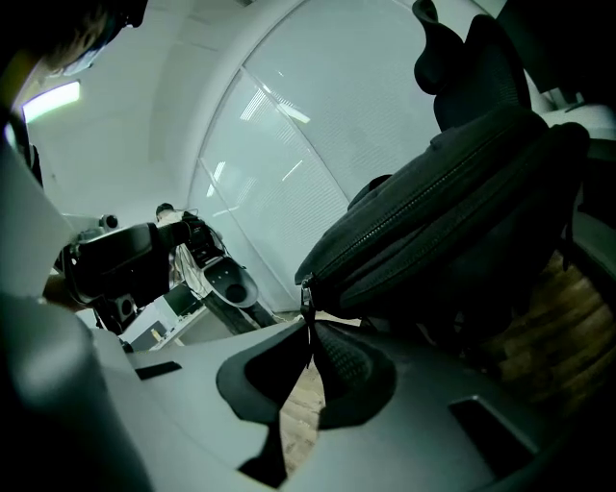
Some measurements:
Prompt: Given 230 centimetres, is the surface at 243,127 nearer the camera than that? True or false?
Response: True.

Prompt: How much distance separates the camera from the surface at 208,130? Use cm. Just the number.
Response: 121.7

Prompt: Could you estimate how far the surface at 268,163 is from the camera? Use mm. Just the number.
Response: 1092

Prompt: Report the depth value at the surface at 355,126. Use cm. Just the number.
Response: 70.3

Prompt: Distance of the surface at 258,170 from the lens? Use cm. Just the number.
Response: 116.6

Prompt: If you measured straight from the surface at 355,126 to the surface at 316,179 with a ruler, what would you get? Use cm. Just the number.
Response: 42.9

